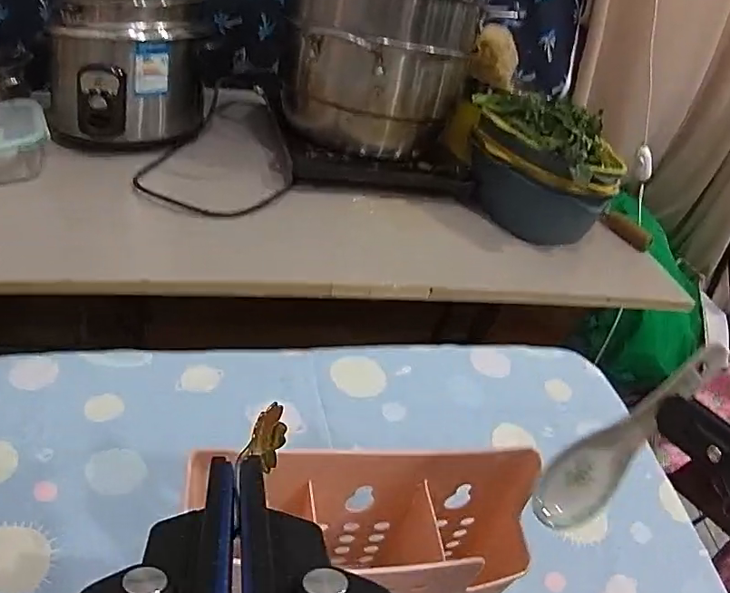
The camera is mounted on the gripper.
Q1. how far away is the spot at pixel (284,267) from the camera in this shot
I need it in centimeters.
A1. 58.4 cm

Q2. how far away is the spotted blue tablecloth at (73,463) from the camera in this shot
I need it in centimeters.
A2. 37.4 cm

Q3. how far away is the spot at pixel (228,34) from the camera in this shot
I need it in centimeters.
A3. 95.2 cm

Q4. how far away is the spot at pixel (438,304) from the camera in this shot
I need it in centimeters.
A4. 78.9 cm

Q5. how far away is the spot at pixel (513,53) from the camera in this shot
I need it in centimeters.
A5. 85.7 cm

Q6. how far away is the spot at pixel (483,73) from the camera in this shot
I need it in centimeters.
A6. 85.1 cm

